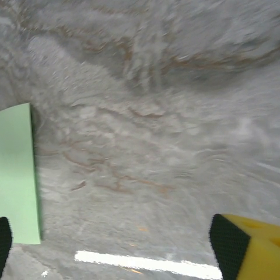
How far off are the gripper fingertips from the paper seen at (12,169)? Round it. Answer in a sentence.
The paper seen at (12,169) lies roughly 28 centimeters from the fingertips.
